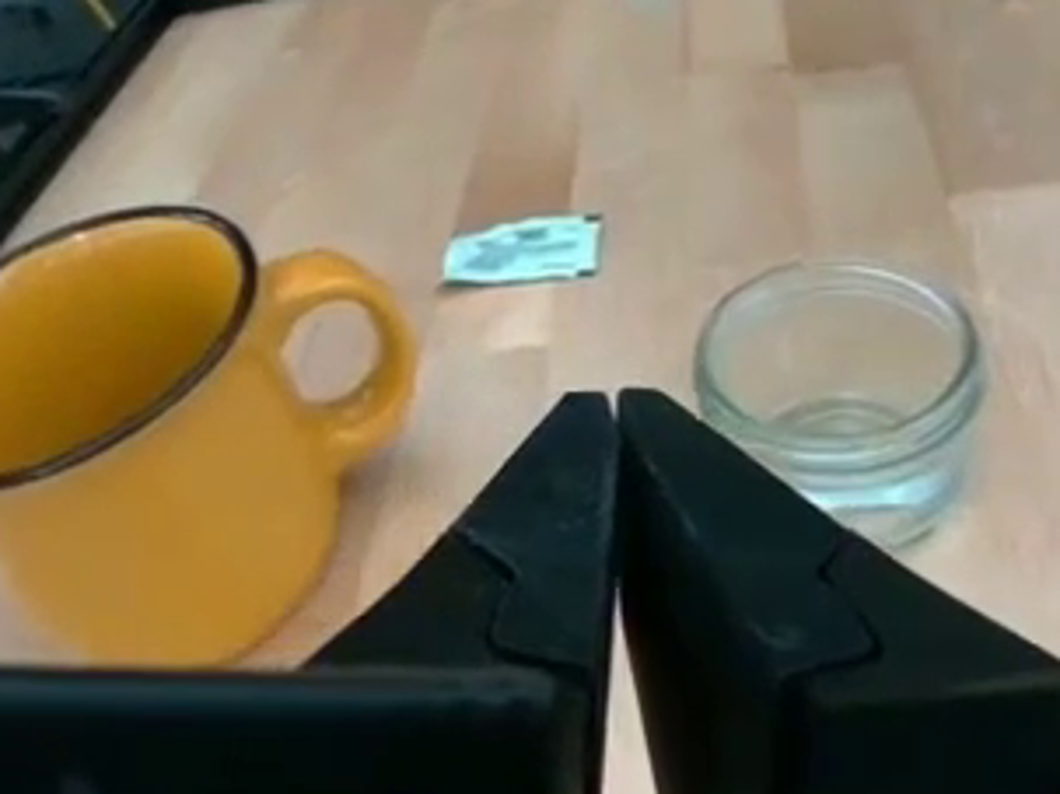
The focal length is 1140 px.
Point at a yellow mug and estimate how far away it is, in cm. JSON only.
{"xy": [173, 547], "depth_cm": 29.5}
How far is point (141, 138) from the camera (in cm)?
63.6
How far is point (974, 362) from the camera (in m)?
0.28
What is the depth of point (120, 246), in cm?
34.7
